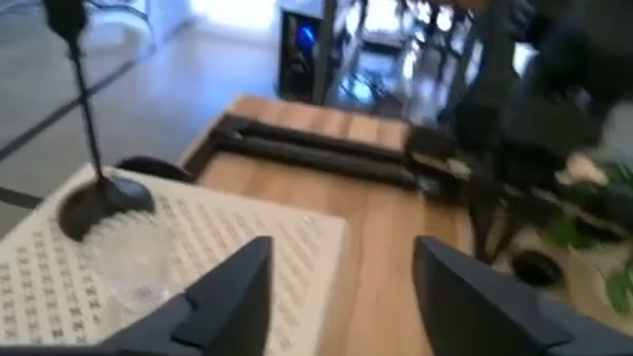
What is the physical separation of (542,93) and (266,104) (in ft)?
1.831

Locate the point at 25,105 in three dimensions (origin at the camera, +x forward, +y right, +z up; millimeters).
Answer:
(2409, -1599, 397)

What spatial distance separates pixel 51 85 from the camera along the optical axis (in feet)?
8.603

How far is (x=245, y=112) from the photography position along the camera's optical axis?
790 millimetres

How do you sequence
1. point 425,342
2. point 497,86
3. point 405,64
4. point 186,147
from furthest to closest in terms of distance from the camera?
point 405,64 → point 186,147 → point 425,342 → point 497,86

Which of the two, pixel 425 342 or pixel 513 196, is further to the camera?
pixel 425 342

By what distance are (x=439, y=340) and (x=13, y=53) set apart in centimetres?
361.3

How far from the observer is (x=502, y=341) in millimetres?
68

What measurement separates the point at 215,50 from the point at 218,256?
308.2 centimetres

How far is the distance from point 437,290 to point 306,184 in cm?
56.4

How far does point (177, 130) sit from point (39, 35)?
1769 mm

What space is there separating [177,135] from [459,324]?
232.3 centimetres

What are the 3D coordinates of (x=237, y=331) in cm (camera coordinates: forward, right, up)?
(7.2, -1.3, -2.5)

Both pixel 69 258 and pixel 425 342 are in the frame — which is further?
pixel 425 342

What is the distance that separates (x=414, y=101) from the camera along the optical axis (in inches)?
102.00

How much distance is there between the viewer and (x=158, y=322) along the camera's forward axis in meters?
0.065

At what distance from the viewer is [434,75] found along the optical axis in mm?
2860

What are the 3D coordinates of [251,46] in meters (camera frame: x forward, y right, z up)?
(3.263, -0.475, 0.958)

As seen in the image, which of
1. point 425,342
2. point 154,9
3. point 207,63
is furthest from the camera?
point 154,9

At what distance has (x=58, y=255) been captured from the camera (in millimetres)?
305

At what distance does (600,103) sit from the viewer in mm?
323

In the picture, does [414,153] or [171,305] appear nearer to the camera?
[171,305]

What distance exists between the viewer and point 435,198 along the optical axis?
2.148 feet
